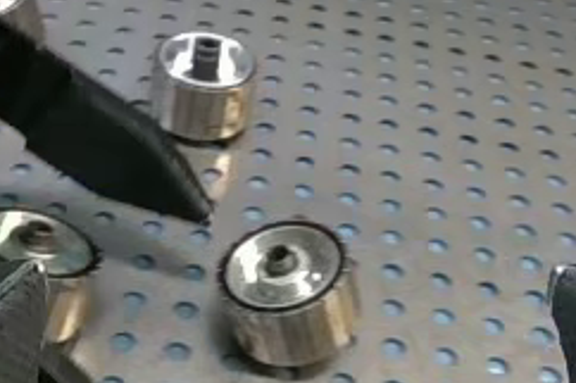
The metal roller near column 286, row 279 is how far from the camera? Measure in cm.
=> approx. 24.5 centimetres
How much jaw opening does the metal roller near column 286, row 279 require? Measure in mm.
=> approx. 33 millimetres
